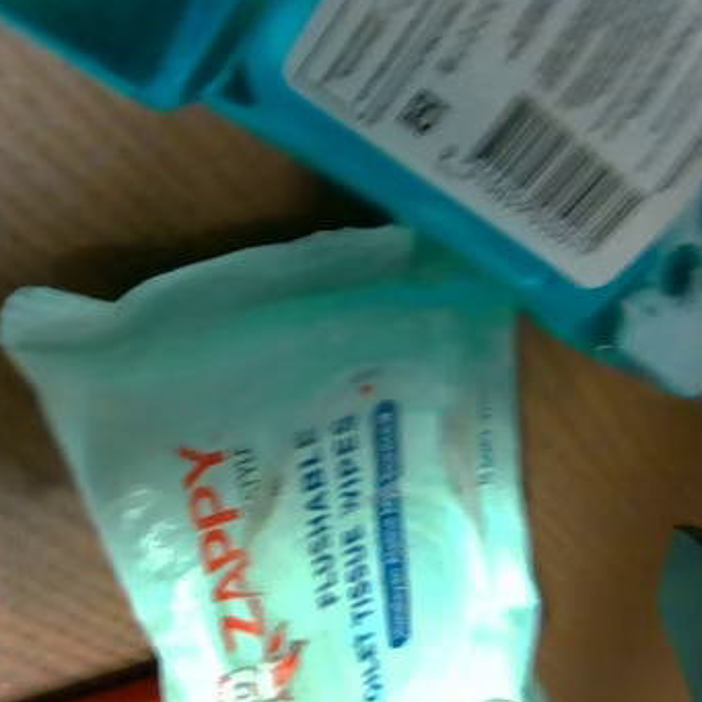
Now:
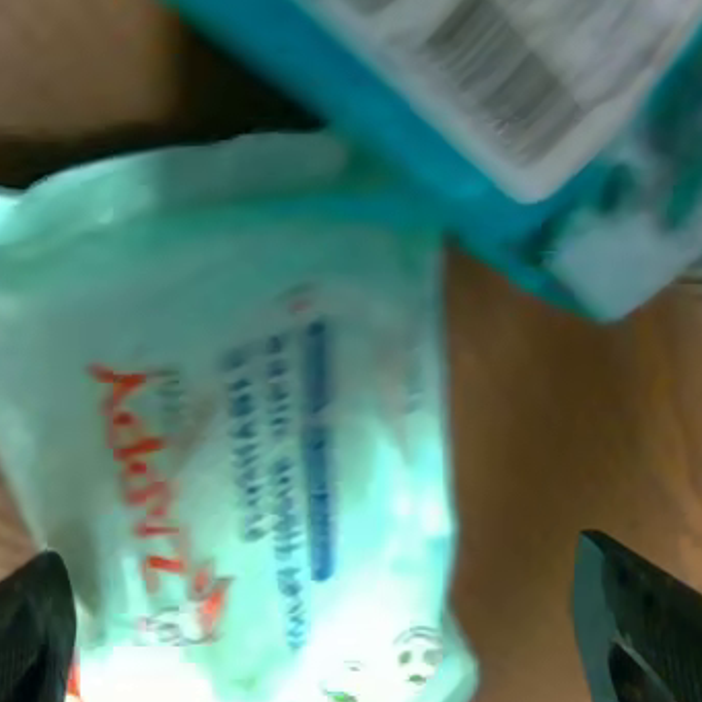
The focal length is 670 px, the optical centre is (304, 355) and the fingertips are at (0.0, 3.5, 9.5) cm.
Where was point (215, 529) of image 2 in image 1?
[289, 594]
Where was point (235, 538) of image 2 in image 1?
[308, 603]
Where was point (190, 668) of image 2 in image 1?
out of view
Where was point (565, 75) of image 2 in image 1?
[620, 167]
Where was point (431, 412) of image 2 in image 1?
[506, 485]
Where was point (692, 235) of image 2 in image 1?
out of view
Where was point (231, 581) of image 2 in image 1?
[305, 644]
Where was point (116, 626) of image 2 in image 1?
[195, 684]
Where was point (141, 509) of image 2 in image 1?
[219, 574]
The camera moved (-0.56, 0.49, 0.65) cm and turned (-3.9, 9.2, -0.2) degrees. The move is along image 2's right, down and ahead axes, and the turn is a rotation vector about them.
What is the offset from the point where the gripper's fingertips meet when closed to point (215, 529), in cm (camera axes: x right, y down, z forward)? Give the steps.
Same point in image 1: (289, 594)
Lens distortion: small
Corrected for the turn = (289, 594) rotated by (3.9, -9.2, 0.2) degrees = (181, 547)
Parallax in x = 181 - 215 = -34 px
Pixels from centre = 181 - 304 = -123 px
Depth = (focal length * move right - pixels from centre * move ahead) / parallax = (670 * (-0.56) - (-123) * 0.65) / (-34) = (-375.2 - (-79.95)) / (-34) = -295.25 / (-34) = 8.7 cm
Right of the camera = (x - centre x) * depth / focal length = (215 - 304) * 8.7 / 670 = -1.2 cm
Down from the camera = (y - centre y) * depth / focal length = (529 - 355) * 8.7 / 670 = 2.3 cm
From the fingertips = (right, down, depth) - fingertips = (-1.2, 2.3, 8.7) - (0.0, 3.5, 9.5) = (-1.2, -1.2, -0.8) cm
Would closing now pinch that exact spot? maybe
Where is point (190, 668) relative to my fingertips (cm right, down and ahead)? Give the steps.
Same point in image 1: out of view, so can't triangulate
Depth ~ 9.9 cm
Right of the camera = (x - centre x) * depth / focal length = (190 - 304) * 9.9 / 670 = -1.7 cm
Down from the camera = (y - centre y) * depth / focal length = (668 - 355) * 9.9 / 670 = 4.6 cm
From the fingertips = (right, down, depth) - fingertips = (-1.7, 4.6, 9.9) - (0.0, 3.5, 9.5) = (-1.7, 1.1, 0.4) cm
Would closing now pinch that exact spot? maybe
